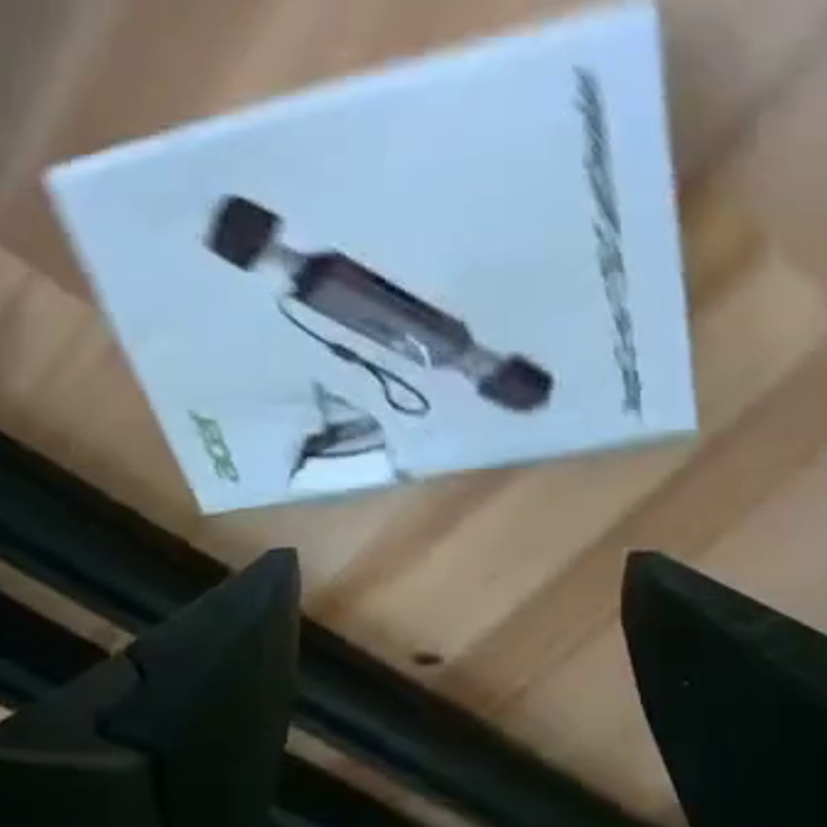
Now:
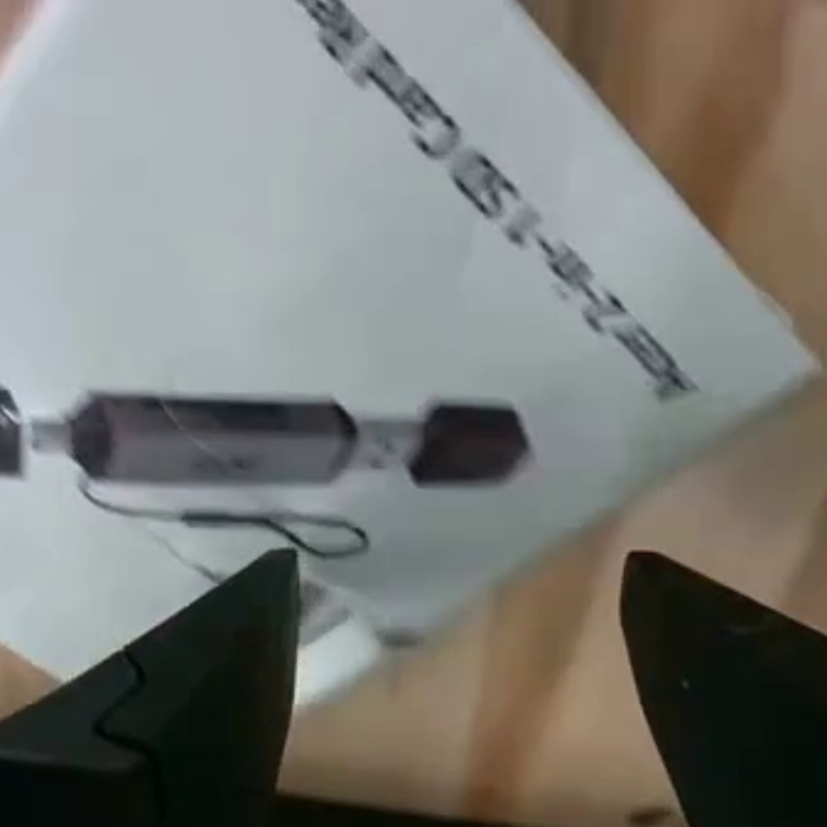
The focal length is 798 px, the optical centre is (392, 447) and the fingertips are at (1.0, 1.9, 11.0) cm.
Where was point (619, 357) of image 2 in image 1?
[616, 378]
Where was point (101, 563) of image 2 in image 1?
[261, 346]
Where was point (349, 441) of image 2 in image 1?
[458, 351]
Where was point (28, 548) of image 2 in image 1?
[217, 314]
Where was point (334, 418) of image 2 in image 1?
[460, 335]
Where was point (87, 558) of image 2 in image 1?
[253, 339]
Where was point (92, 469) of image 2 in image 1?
[297, 291]
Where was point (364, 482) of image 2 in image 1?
[449, 377]
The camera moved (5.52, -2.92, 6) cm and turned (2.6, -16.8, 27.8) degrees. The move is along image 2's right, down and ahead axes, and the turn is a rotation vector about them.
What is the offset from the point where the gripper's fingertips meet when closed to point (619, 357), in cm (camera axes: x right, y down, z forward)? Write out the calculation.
Same point in image 1: (616, 378)
Lens distortion: small
Without the rotation = (616, 378) rotated by (-2.6, 16.8, -27.8) degrees = (827, 238)
Disparity in x = 827 - 619 = 208 px
Pixels from centre = 827 - 392 = 435 px
Depth = (focal length · move right - pixels from centre · move ahead) / disparity = (798 · 5.52 - 435 · 6) / 208 = (4404.96 - 2610) / 208 = 1794.96 / 208 = 8.6 cm
Right of the camera = (x - centre x) · depth / focal length = (619 - 392) · 8.6 / 798 = 2.4 cm
Down from the camera = (y - centre y) · depth / focal length = (357 - 447) · 8.6 / 798 = -1.0 cm
Offset = (right, down, depth) - fingertips = (2.4, -1.0, 8.6) - (1.0, 1.9, 11.0) = (1.4, -2.9, -2.4) cm
Between the fingers? no
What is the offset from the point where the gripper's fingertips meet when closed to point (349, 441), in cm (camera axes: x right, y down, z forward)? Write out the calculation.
Same point in image 1: (458, 351)
Lens distortion: small
Without the rotation = (458, 351) rotated by (-2.6, 16.8, -27.8) degrees = (647, 303)
Disparity in x = 647 - 349 = 298 px
Pixels from centre = 647 - 392 = 255 px
Depth = (focal length · move right - pixels from centre · move ahead) / disparity = (798 · 5.52 - 255 · 6) / 298 = (4404.96 - 1530) / 298 = 2874.96 / 298 = 9.6 cm
Right of the camera = (x - centre x) · depth / focal length = (349 - 392) · 9.6 / 798 = -0.5 cm
Down from the camera = (y - centre y) · depth / focal length = (441 - 447) · 9.6 / 798 = -0.1 cm
Offset = (right, down, depth) - fingertips = (-0.5, -0.1, 9.6) - (1.0, 1.9, 11.0) = (-1.5, -2.0, -1.4) cm
Between the fingers? no
